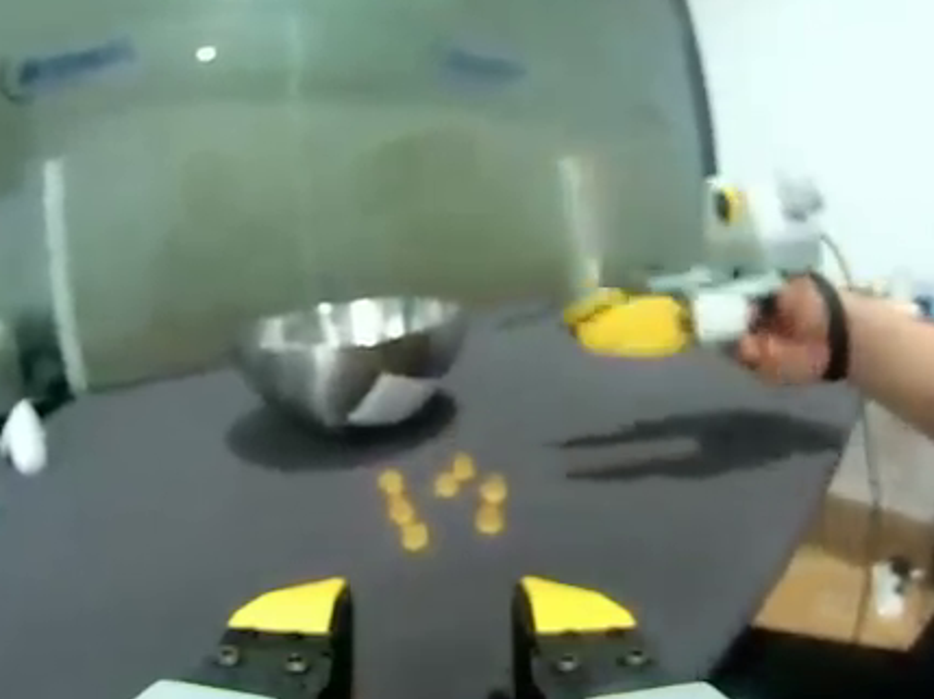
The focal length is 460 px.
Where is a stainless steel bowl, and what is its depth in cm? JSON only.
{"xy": [360, 362], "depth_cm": 30.0}
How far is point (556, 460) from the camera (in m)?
0.305
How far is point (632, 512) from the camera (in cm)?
23.4
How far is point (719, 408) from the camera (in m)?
0.353
